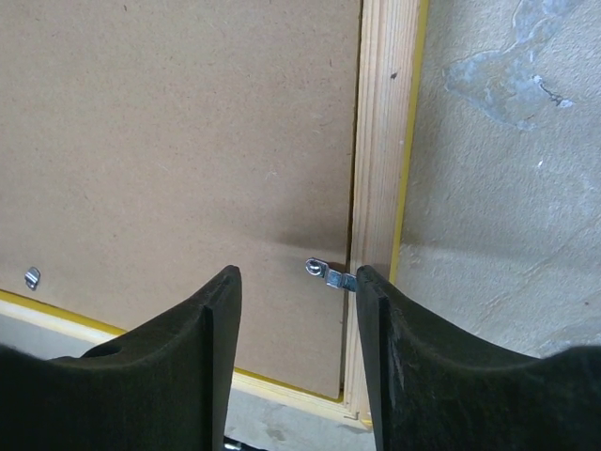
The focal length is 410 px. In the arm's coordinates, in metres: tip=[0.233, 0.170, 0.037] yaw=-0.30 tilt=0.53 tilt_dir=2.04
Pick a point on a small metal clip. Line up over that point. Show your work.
Small metal clip: pixel (337, 279)
Where the gripper would land: (313, 252)
Offset right in the picture ≈ 0.011 m
Offset up in the picture ≈ -0.008 m
Picture right, in the arm's axes = (cos(yaw), sin(yaw)) = (cos(-0.30), sin(-0.30)) = (0.955, -0.296)
Picture up, in the arm's axes = (-sin(yaw), cos(yaw)) = (0.296, 0.955)
Move = offset right * picture right + offset up * picture up = 0.011 * (0.955, -0.296) + (-0.008) * (0.296, 0.955) = (0.008, -0.011) m
Goal = tip + move = (0.233, 0.170) + (0.008, -0.011) = (0.241, 0.159) m
Length of the move = sqrt(0.008^2 + (-0.011)^2) = 0.014 m
Lined up before moving (within 0.02 m)? 0.014 < 0.02, so yes
